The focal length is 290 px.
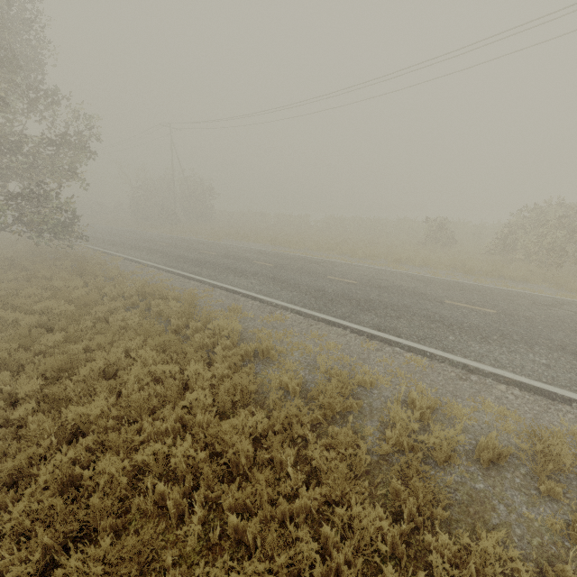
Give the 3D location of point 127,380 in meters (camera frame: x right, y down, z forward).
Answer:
(-3.39, 1.95, 6.08)

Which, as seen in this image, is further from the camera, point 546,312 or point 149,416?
point 546,312

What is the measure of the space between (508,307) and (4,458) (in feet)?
42.8

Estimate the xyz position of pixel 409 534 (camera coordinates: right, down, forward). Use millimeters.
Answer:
(1560, 3160, 3711)

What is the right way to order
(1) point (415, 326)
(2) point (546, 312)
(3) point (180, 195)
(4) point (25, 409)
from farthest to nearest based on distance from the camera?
(3) point (180, 195) > (2) point (546, 312) > (1) point (415, 326) > (4) point (25, 409)

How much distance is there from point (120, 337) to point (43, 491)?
4.99m

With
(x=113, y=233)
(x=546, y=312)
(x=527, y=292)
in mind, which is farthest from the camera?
(x=113, y=233)

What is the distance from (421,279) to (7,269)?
21162 millimetres

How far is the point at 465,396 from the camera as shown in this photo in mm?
5930

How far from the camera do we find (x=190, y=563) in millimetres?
3434

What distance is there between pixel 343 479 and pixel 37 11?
2307 cm

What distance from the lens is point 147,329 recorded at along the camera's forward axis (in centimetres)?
812

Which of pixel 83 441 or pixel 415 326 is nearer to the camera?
pixel 83 441

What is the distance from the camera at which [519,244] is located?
620 inches

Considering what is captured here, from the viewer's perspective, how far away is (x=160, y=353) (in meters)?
7.11

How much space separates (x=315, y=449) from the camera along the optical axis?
4.59 meters

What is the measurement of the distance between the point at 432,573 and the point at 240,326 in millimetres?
5649

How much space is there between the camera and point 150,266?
1641cm

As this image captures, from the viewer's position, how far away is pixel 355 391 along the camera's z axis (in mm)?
5832

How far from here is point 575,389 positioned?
5.86 metres

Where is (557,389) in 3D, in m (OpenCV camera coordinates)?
(5.46, 2.06, 5.86)

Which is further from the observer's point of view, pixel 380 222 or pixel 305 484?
pixel 380 222
